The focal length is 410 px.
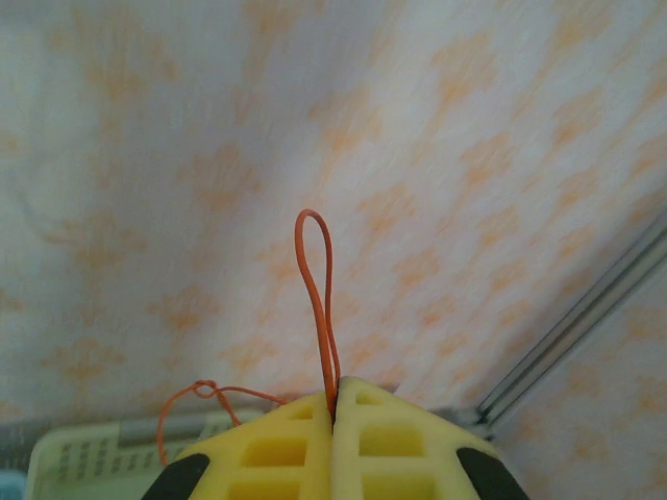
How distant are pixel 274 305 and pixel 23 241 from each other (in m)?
0.19

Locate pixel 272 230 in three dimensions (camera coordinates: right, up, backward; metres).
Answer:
(-0.043, 0.016, -0.319)

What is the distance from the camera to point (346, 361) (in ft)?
1.58

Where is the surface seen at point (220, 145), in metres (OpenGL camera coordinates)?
(-0.069, 0.067, -0.261)

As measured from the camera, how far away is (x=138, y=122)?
23.4 cm

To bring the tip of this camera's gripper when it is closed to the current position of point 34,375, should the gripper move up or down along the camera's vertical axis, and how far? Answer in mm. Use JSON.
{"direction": "down", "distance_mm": 66}

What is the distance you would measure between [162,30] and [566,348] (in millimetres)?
654

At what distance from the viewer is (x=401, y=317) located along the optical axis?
463 mm

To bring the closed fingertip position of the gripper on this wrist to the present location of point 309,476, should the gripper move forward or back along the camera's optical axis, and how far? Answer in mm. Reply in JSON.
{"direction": "back", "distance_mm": 36}

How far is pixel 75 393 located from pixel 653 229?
2.218 feet

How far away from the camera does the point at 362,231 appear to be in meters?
0.35

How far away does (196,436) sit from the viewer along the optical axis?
1.382 feet

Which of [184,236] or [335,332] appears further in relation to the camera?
[335,332]

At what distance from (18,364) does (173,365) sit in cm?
11.7

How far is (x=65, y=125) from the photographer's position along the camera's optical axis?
222mm

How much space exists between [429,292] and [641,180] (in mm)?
268

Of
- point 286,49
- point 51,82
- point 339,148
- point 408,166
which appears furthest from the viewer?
point 408,166

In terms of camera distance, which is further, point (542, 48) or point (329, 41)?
point (542, 48)

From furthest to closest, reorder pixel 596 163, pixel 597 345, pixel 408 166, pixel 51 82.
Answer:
pixel 597 345 → pixel 596 163 → pixel 408 166 → pixel 51 82

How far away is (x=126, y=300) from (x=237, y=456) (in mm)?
284

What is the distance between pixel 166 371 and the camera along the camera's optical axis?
1.248 feet

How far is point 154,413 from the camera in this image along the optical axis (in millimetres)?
412

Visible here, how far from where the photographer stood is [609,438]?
574 mm

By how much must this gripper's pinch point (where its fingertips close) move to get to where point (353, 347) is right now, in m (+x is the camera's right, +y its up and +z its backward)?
(0.028, -0.075, -0.375)

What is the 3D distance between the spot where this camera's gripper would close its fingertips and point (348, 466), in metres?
0.03

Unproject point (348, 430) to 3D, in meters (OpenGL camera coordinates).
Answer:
(0.003, -0.031, -0.069)

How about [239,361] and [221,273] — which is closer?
[221,273]
